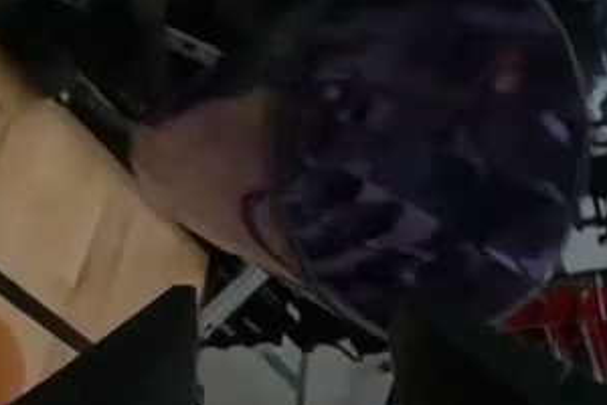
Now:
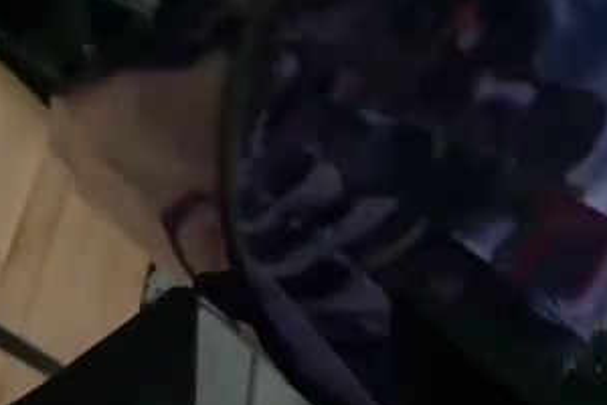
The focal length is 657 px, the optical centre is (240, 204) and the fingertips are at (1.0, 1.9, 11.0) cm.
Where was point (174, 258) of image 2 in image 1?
[254, 243]
